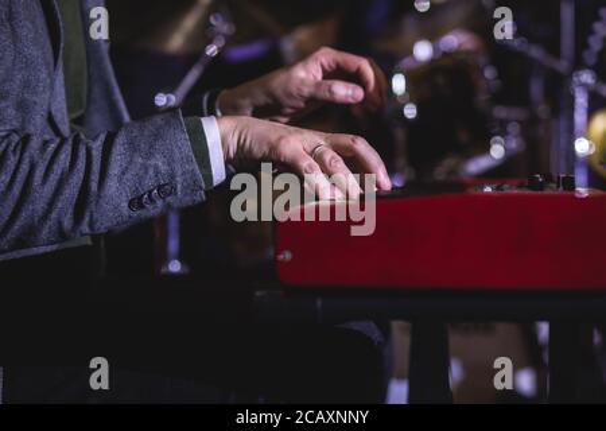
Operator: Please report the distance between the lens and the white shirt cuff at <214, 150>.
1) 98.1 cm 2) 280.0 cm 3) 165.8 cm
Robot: 1
